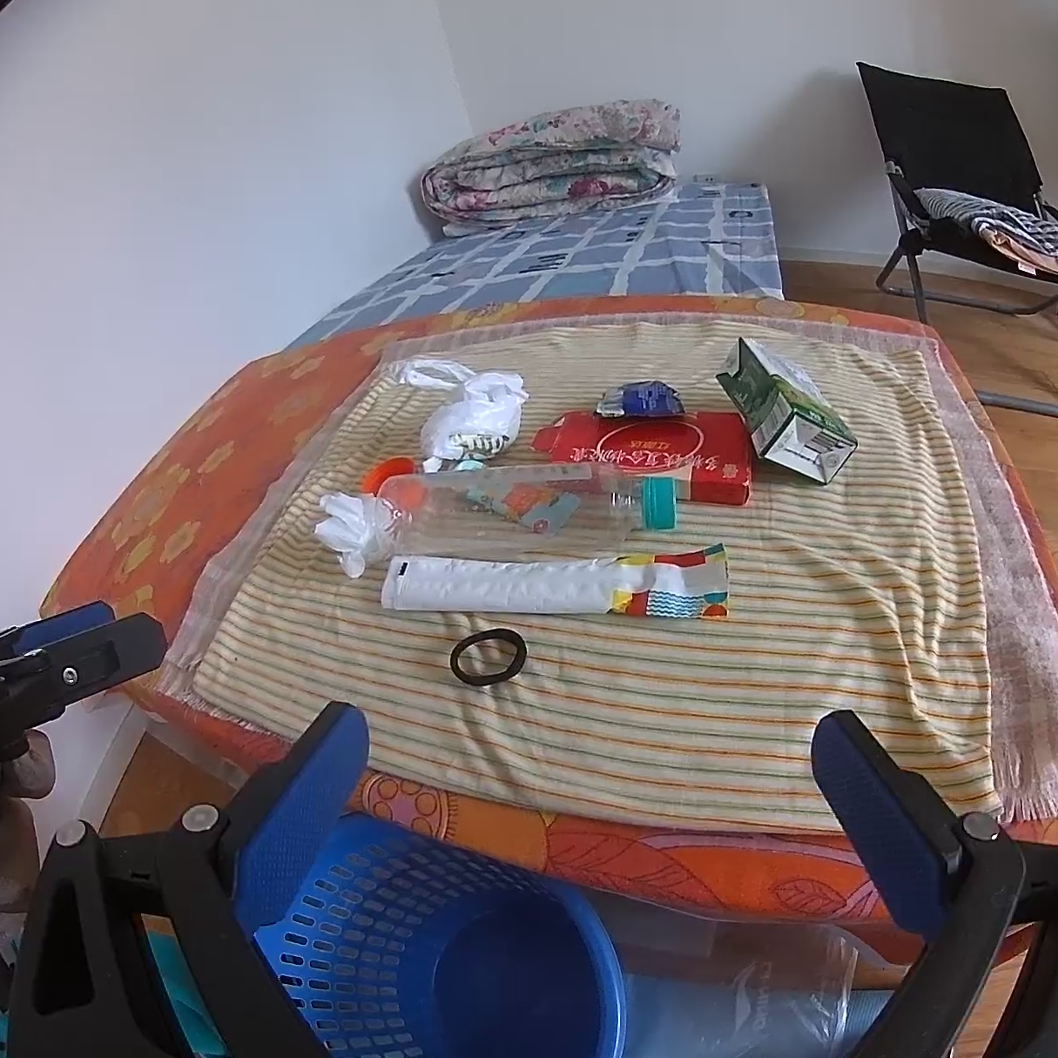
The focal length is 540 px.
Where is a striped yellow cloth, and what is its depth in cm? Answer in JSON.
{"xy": [858, 607], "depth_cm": 27.6}
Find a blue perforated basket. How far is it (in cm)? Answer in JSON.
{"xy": [427, 957], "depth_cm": 40.5}
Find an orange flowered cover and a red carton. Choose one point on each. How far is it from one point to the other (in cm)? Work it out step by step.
Orange flowered cover: at (146, 552), depth ≈ 49.2 cm
Red carton: at (703, 450), depth ≈ 35.3 cm
Difference in the image plane ≈ 62.0 cm
Depth difference = 49.2 - 35.3 = 13.9 cm
Total distance = √(difference in the image plane² + depth difference²) = √(62.0² + 13.9²) = 63.5 cm
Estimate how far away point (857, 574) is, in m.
0.291
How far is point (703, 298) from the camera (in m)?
0.631
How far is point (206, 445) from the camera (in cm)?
65.4
